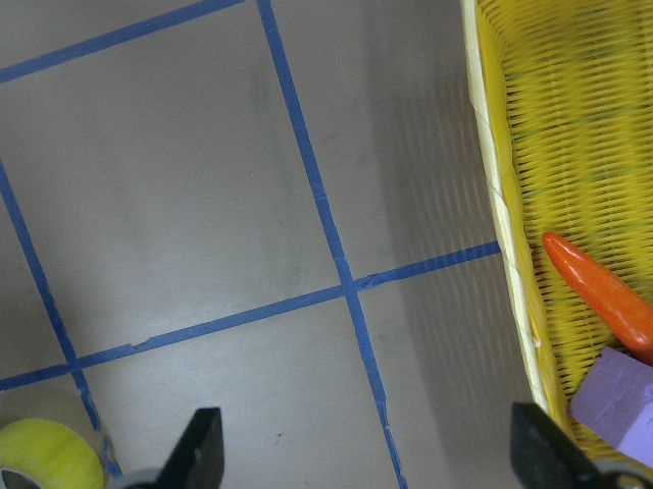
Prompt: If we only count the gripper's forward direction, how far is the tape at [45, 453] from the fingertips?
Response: 20.2 centimetres

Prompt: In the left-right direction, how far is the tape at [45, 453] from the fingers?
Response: Left: 24.1 centimetres

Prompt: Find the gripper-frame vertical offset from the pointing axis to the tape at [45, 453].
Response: Down: 13.1 centimetres

